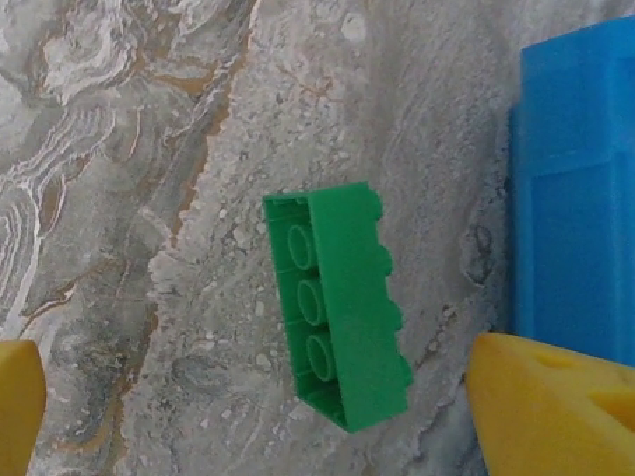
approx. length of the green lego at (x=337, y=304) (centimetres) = 6.3
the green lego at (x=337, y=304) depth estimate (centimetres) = 14.3
